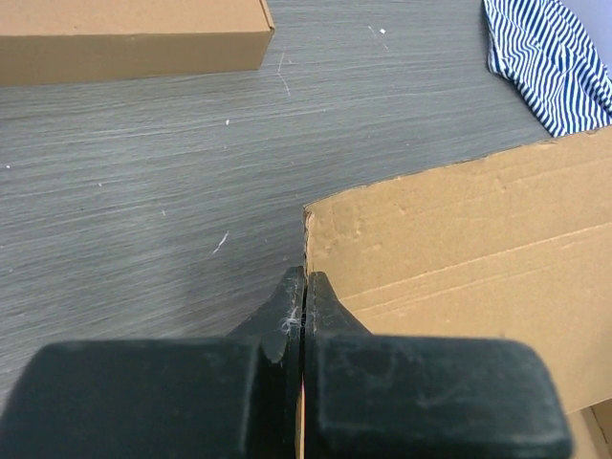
Between the spot at 251,108 and the spot at 10,270, the lens is nearest to the spot at 10,270.
Between the spot at 366,120 and the spot at 55,322, the lens is nearest to the spot at 55,322.
Between the spot at 286,95 and the spot at 65,22, the lens is nearest to the spot at 65,22.
The spot at 214,202 lies at roughly 346mm from the camera.
The actual distance between the spot at 65,22 and the spot at 214,202 is close to 175mm.
